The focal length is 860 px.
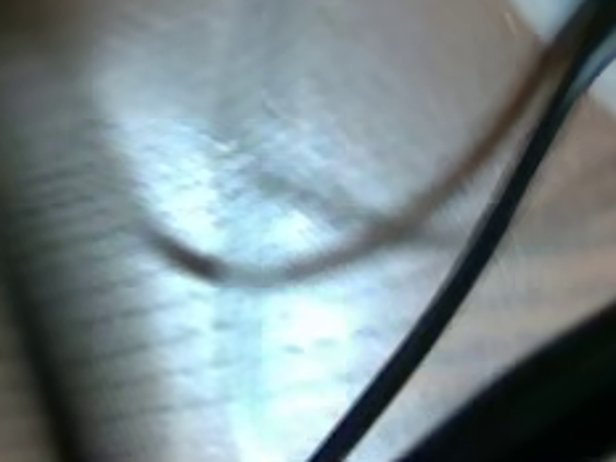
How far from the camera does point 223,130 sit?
144 mm

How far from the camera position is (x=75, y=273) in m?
0.152

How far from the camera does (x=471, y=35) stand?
145 mm

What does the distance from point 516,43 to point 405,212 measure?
3.3 centimetres

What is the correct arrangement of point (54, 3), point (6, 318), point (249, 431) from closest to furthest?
point (54, 3) < point (6, 318) < point (249, 431)

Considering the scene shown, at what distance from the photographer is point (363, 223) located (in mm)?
159

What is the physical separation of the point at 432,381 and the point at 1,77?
0.105m

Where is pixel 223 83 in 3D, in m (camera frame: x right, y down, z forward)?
(-0.014, -0.024, 0.140)

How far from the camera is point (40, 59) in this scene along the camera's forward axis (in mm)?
131

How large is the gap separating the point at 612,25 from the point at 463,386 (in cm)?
7.5

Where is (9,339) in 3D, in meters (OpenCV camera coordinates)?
(-0.056, 0.021, 0.156)

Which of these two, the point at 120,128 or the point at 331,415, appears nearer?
the point at 120,128

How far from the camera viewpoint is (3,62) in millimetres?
129

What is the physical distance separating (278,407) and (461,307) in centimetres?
4.1

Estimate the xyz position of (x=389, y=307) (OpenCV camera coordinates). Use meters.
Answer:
(0.015, 0.015, 0.170)

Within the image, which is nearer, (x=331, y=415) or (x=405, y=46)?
(x=405, y=46)

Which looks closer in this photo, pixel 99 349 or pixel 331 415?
pixel 99 349

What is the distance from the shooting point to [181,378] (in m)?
0.169

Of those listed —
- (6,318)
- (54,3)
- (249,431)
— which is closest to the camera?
(54,3)

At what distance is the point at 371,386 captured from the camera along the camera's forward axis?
180 mm

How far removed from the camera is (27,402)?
16.5cm

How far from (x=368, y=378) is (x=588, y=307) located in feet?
0.141

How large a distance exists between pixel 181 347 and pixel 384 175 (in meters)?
0.050
